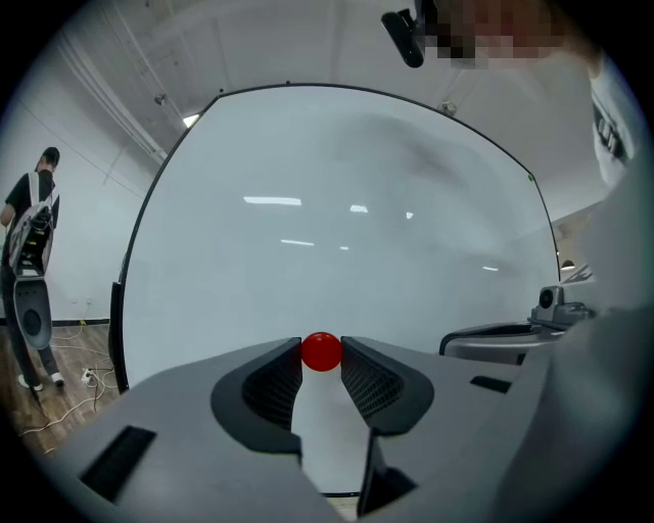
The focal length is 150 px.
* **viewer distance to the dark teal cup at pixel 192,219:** not in the image
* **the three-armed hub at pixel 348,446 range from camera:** not found
